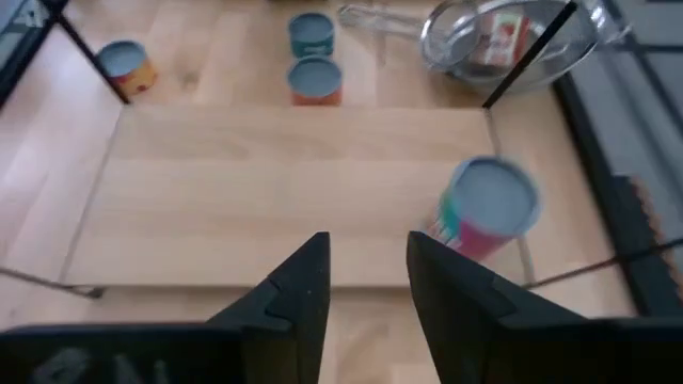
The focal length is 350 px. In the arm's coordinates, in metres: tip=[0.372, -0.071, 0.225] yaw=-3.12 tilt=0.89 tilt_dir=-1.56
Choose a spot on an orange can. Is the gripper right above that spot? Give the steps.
Orange can: pixel (314, 76)
Going straight down, the gripper lands at: (348, 345)
Error right in the picture ≈ -0.040 m
Error up in the picture ≈ 0.277 m
Picture right, in the arm's axes = (cos(yaw), sin(yaw)) = (cos(-3.12), sin(-3.12)) = (-1.000, -0.022)
Picture up, in the arm's axes = (-sin(yaw), cos(yaw)) = (0.022, -1.000)
Move = error right * picture right + error up * picture up = -0.040 * (-1.000, -0.022) + 0.277 * (0.022, -1.000) = (0.046, -0.276) m
Target = tip + move = (0.372, -0.071) + (0.046, -0.276) = (0.418, -0.347) m
Distance to move = sqrt(0.046^2 + (-0.276)^2) = 0.280 m
Lined up (within 0.02 m)? 0.280 >= 0.02, so no
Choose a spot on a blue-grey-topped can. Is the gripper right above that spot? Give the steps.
Blue-grey-topped can: pixel (312, 27)
Going straight down, the gripper lands at: (348, 345)
Error right in the picture ≈ -0.050 m
Error up in the picture ≈ 0.394 m
Picture right, in the arm's axes = (cos(yaw), sin(yaw)) = (cos(-3.12), sin(-3.12)) = (-1.000, -0.022)
Picture up, in the arm's axes = (-sin(yaw), cos(yaw)) = (0.022, -1.000)
Move = error right * picture right + error up * picture up = -0.050 * (-1.000, -0.022) + 0.394 * (0.022, -1.000) = (0.059, -0.393) m
Target = tip + move = (0.372, -0.071) + (0.059, -0.393) = (0.431, -0.464) m
Distance to move = sqrt(0.059^2 + (-0.393)^2) = 0.397 m
Lined up (within 0.02 m)? 0.397 >= 0.02, so no
